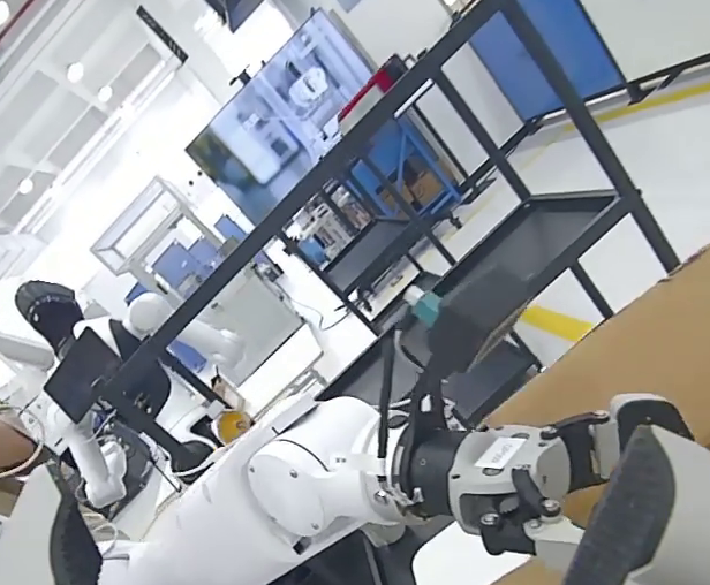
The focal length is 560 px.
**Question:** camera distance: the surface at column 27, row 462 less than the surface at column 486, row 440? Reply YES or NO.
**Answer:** NO

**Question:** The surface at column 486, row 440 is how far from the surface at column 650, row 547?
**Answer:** The surface at column 650, row 547 and the surface at column 486, row 440 are 269 mm apart.

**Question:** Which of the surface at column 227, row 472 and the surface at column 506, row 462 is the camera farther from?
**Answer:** Of the surface at column 227, row 472 and the surface at column 506, row 462, the one farther from the camera is the surface at column 227, row 472.

